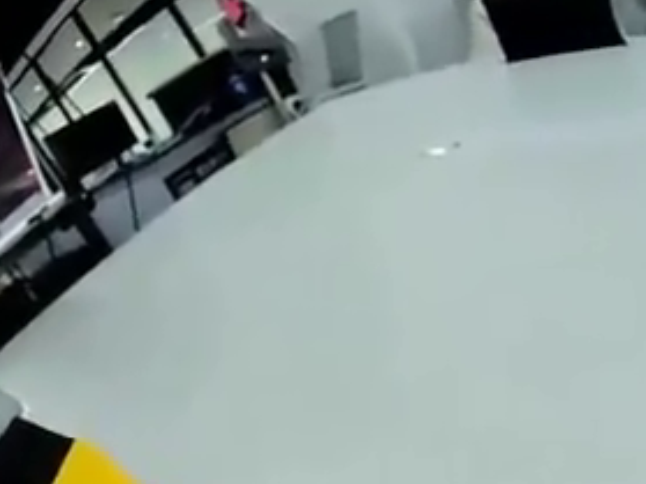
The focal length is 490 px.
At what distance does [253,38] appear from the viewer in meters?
2.291

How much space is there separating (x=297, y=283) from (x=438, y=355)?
0.441ft

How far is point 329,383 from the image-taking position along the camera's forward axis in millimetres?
208

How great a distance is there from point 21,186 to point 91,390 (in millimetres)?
512

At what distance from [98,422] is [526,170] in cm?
33.8

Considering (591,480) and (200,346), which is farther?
(200,346)

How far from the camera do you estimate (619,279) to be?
196 millimetres

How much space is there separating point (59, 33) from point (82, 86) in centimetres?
54.7

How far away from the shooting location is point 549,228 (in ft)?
0.842

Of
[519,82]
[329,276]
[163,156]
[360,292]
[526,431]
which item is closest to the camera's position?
[526,431]

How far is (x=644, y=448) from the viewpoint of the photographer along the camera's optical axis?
12.0cm

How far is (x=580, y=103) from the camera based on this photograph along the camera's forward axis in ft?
1.475

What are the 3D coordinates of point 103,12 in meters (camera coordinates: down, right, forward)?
(-1.936, -1.594, 3.347)

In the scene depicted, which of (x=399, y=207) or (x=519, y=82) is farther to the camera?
(x=519, y=82)

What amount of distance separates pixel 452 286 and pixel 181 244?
0.359 m

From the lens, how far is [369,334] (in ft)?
0.757

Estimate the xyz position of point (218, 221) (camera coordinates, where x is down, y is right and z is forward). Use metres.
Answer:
(-0.025, -0.115, 0.543)

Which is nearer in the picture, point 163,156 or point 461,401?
point 461,401

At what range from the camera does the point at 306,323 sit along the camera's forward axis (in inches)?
10.38

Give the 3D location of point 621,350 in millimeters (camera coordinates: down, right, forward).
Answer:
(32, 115, 159)

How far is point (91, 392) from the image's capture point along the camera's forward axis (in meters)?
0.292

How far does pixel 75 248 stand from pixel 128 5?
2.249 metres

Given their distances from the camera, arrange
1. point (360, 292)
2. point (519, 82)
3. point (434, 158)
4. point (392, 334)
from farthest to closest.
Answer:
point (519, 82), point (434, 158), point (360, 292), point (392, 334)
